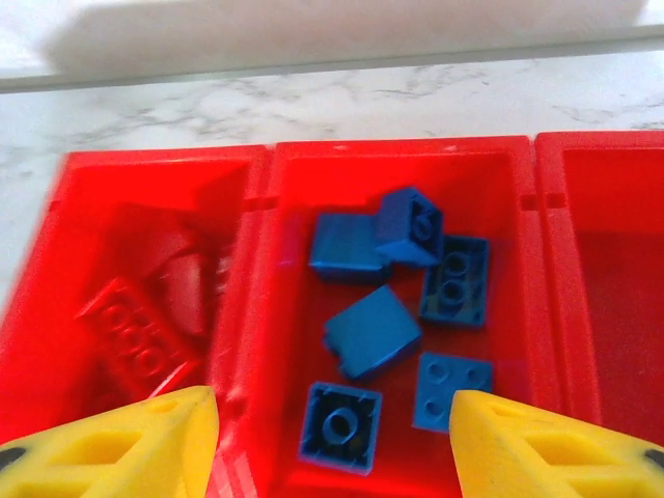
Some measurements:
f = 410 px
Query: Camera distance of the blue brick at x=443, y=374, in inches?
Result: 7.1 inches
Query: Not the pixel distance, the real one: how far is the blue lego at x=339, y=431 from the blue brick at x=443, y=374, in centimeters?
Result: 5.2 centimeters
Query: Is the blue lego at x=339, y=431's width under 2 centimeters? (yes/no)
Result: no
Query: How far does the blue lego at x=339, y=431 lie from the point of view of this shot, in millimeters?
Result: 180 millimeters
